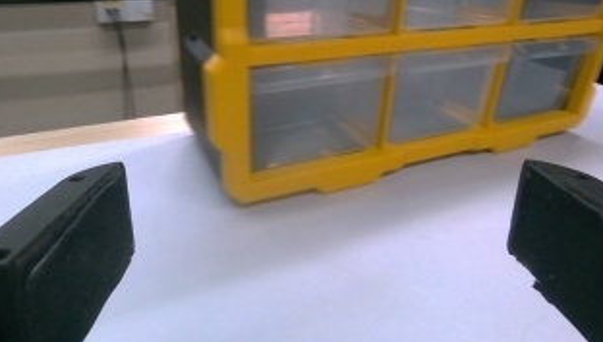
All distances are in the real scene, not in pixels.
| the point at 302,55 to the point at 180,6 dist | 125 mm |
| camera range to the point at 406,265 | 276 mm |
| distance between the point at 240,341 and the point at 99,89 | 1369 mm |
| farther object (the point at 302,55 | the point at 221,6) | the point at 302,55 |
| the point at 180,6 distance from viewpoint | 332 mm |
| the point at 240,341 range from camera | 219 mm |
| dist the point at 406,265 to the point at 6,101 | 1443 mm |
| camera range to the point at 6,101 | 1270 mm |
